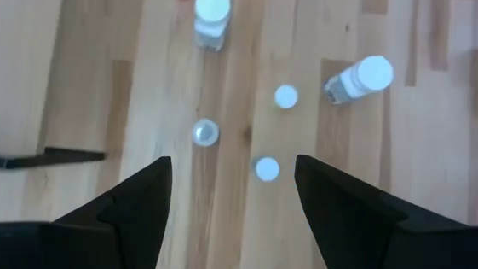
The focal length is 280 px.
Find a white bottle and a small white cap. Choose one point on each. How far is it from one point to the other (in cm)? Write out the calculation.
White bottle: at (365, 78), depth ≈ 30.2 cm
Small white cap: at (285, 92), depth ≈ 32.3 cm
Difference across the image ≈ 8.3 cm
Depth difference = 32.3 - 30.2 = 2.1 cm
Distance = √(difference across the image² + depth difference²) = √(8.3² + 2.1²) = 8.6 cm
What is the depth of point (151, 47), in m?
0.40
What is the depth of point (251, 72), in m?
0.39
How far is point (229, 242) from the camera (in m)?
0.37
